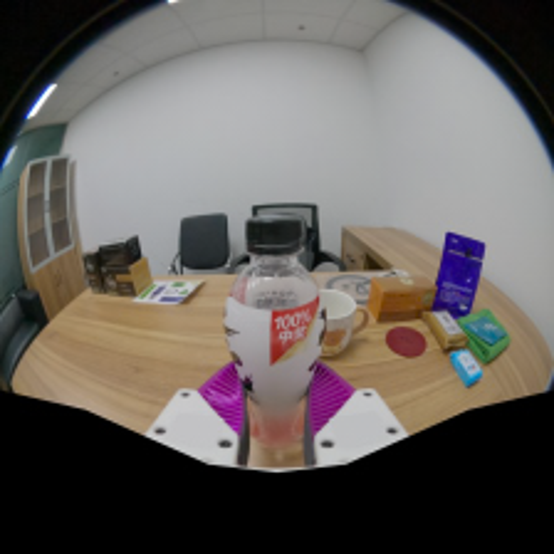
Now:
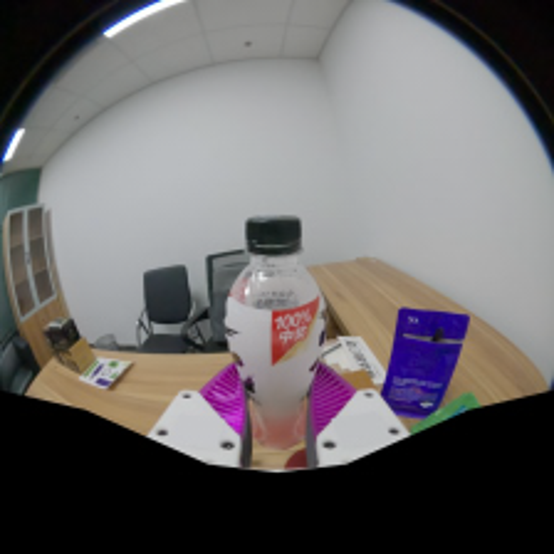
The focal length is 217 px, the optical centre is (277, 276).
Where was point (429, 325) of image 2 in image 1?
[463, 245]
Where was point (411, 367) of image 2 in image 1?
[453, 276]
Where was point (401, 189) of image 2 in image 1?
[430, 173]
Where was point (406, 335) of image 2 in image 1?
[450, 250]
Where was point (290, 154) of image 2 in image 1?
[333, 128]
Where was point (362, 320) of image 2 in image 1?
[402, 263]
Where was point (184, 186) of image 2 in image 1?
[230, 143]
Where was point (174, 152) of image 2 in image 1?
[222, 111]
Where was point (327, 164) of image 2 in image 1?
[364, 142]
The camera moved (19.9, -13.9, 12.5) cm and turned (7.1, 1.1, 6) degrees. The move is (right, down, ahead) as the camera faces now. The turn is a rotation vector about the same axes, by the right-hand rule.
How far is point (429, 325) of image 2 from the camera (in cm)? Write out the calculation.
Same point in image 1: (463, 245)
Lens distortion: too large to triangulate
Depth: about 24.5 cm
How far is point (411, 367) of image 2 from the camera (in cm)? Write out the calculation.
Same point in image 1: (453, 276)
Lens distortion: too large to triangulate
Depth: about 26.3 cm
